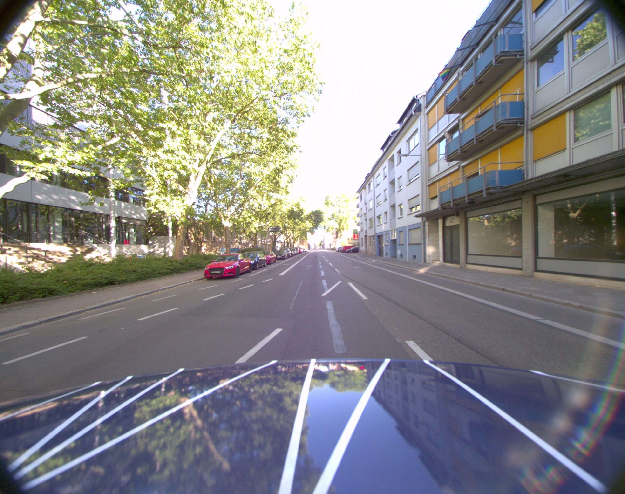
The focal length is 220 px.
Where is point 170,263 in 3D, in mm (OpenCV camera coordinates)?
(-9109, 876, 13996)

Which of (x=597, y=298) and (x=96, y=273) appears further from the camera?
(x=96, y=273)

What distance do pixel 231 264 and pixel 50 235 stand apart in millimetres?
17856

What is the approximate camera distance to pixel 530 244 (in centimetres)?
891

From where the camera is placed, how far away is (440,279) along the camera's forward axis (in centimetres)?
1131

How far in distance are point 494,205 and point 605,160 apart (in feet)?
16.4

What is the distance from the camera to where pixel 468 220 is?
1258 cm

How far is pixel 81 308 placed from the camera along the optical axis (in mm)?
6748

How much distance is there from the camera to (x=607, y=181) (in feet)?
21.5

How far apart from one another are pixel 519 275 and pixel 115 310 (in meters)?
15.4

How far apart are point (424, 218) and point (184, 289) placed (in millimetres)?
16852

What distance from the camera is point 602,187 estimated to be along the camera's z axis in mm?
6709

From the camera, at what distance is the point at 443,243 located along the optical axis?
15.1 meters

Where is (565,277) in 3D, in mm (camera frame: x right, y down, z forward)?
(8891, 993, 7754)

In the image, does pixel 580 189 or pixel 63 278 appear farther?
pixel 63 278

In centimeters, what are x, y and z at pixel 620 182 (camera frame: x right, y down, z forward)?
(881, -191, 631)

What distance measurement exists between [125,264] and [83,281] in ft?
10.3

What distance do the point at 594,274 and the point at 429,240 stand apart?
10033mm

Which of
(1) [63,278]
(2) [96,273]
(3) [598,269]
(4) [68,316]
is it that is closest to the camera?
(4) [68,316]

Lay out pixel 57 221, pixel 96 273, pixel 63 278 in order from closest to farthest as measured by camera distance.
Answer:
pixel 63 278, pixel 96 273, pixel 57 221

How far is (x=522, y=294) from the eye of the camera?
7.09 meters

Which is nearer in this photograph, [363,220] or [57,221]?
[57,221]

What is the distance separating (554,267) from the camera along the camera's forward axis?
8120 mm
